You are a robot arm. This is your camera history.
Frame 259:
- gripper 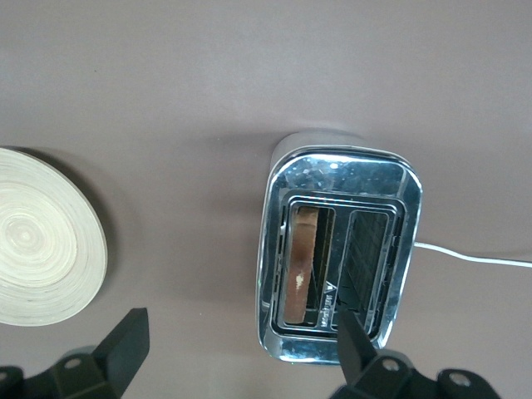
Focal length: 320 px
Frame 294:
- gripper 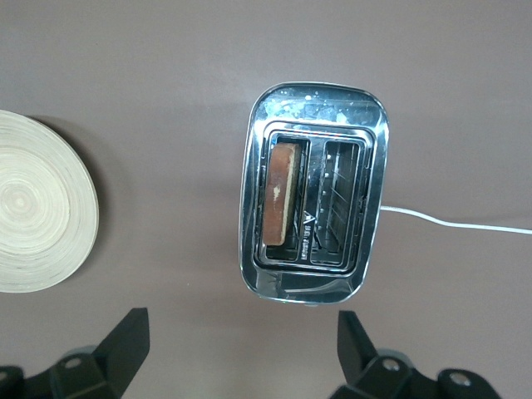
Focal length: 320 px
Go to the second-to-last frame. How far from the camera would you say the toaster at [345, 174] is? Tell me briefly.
Close to 300 mm.
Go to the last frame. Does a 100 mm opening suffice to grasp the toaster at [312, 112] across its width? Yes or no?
no
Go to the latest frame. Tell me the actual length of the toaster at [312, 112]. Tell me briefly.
247 mm.
